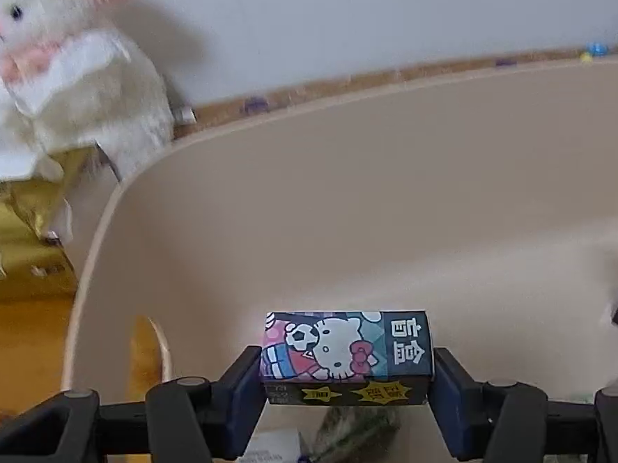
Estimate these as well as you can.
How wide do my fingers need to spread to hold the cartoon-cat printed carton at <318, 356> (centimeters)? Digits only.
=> 2.7
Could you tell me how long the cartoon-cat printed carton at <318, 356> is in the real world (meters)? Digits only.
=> 0.048
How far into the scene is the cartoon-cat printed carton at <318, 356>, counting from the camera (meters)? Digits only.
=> 0.143
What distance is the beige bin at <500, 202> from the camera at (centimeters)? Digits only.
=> 26.8
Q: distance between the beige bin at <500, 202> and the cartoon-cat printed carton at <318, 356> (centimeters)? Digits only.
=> 16.1
